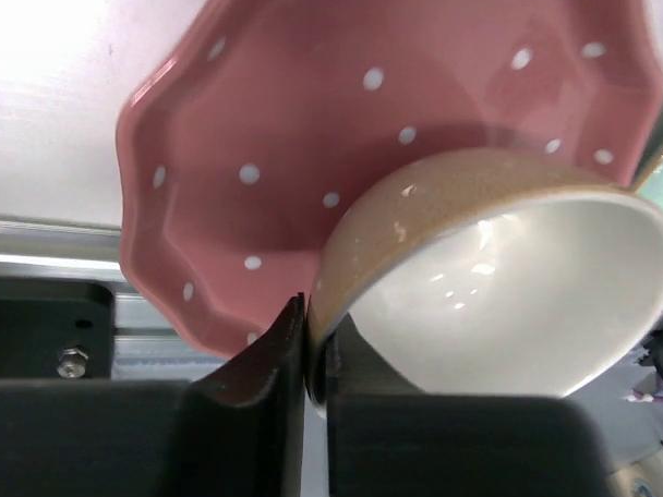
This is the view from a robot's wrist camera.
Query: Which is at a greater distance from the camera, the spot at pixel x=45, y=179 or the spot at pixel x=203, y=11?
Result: the spot at pixel x=45, y=179
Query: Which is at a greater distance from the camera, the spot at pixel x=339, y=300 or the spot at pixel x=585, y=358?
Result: the spot at pixel x=585, y=358
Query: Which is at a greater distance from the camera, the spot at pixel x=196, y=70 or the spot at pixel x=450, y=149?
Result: the spot at pixel x=450, y=149
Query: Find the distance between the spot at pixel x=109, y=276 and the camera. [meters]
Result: 0.171 m
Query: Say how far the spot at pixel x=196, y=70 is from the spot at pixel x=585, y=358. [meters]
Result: 0.165 m
